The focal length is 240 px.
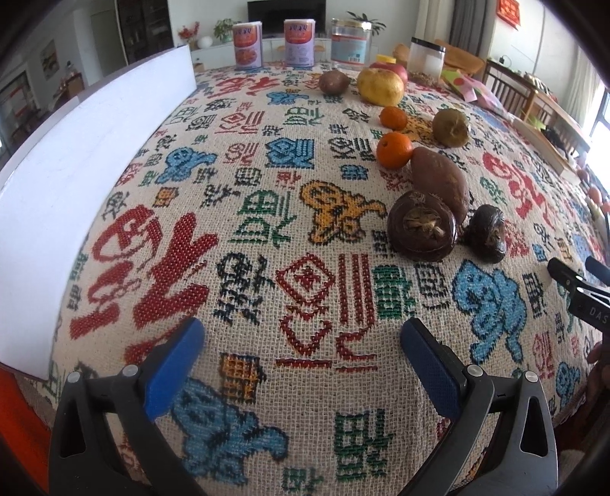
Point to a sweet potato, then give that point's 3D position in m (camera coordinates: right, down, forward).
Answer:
(438, 183), at (0.086, -0.044, 0.126)

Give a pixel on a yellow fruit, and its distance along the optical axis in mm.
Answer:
[380, 87], 233 mm

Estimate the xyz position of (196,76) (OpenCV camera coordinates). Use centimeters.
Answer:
(-25.2, -42.1, 40.5)

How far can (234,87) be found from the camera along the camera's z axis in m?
0.308

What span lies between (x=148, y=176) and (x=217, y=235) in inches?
4.58

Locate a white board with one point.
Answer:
(76, 152)

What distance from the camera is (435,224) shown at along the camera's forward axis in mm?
113

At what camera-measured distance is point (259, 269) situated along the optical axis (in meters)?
0.129

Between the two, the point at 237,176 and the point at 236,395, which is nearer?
the point at 236,395

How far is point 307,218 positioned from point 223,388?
0.110 m

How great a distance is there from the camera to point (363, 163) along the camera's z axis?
18.3 centimetres

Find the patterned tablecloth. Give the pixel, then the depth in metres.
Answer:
(266,213), 0.151 metres

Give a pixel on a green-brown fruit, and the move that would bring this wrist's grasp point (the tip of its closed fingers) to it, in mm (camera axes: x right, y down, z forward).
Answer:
[450, 127], offset (159, -168, 57)

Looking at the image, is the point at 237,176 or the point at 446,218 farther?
the point at 237,176

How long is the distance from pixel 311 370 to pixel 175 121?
0.324 m

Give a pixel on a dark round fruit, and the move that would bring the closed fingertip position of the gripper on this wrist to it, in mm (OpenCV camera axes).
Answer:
[421,226], offset (64, -48, -17)

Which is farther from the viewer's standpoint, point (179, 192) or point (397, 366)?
point (179, 192)

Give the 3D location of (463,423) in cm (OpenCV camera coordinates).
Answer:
(4.4, 4.6, 3.9)

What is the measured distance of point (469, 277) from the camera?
0.406ft

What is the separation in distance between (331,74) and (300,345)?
12.71 inches

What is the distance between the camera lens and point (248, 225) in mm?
146

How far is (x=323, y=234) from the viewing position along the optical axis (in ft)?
0.466

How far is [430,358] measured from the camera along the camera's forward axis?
0.246 feet
